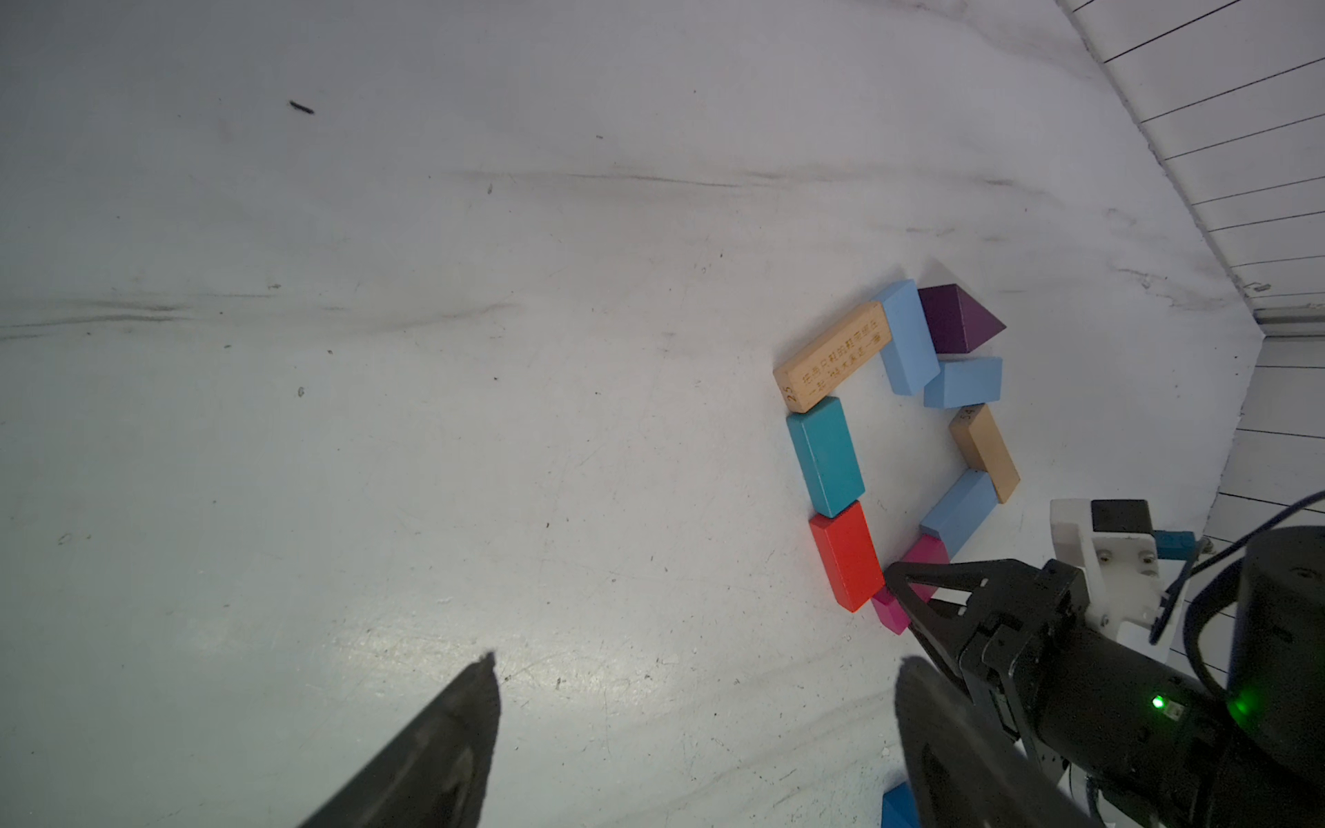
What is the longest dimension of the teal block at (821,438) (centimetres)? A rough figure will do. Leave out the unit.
6
